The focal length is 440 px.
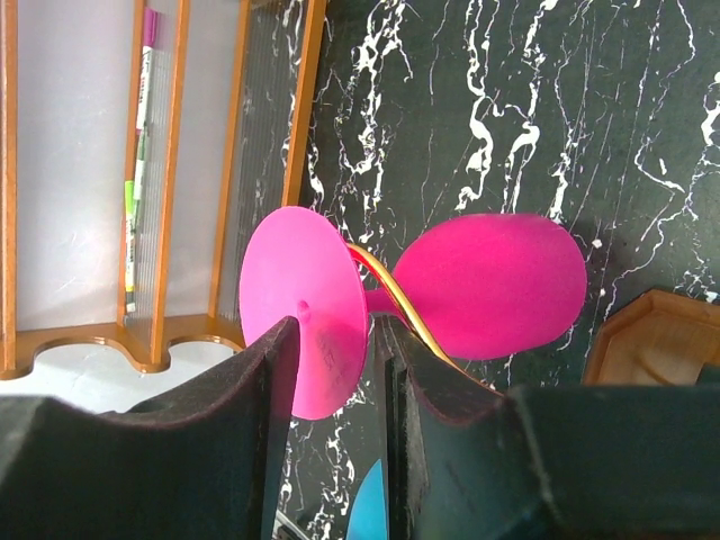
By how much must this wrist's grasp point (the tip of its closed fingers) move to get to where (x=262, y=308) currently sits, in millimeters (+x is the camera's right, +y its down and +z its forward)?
(-30, -3, 21)

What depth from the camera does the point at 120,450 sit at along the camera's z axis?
4.6 cm

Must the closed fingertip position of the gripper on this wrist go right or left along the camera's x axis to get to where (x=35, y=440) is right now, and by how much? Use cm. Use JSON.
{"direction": "left", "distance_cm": 1.8}

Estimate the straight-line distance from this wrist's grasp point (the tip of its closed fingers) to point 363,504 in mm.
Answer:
145

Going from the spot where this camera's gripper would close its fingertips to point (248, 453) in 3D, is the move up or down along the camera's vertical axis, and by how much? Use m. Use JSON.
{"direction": "down", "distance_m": 0.019}

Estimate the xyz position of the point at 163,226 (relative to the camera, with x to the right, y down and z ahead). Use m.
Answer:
(-0.220, -0.053, 0.493)

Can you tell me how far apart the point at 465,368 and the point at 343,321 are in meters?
0.30

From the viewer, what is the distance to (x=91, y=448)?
4.2cm

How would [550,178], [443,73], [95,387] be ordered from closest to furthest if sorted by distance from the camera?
[550,178] → [443,73] → [95,387]

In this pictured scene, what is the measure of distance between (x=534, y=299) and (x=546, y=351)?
0.16 metres

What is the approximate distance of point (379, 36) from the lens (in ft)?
1.50

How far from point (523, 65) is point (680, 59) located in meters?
0.11

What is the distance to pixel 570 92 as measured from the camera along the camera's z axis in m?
0.33

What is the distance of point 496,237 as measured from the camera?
0.716 feet

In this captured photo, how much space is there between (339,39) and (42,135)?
362 millimetres

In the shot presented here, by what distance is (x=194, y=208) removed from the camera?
64.9 cm

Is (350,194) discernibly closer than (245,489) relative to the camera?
No

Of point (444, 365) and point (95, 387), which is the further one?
point (95, 387)

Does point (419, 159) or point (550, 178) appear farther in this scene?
point (419, 159)

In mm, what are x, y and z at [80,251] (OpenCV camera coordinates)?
(-363, -29, 567)

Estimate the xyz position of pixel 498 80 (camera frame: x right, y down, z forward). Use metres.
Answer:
(0.117, -0.164, 0.372)

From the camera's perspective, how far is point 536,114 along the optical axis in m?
0.35

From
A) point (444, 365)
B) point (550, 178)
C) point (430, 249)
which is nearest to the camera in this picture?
point (444, 365)

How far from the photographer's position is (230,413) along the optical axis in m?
0.08

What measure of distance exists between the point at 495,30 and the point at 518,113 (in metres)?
0.07

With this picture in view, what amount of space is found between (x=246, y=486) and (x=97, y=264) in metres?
0.60

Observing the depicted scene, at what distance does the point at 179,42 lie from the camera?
1.480ft
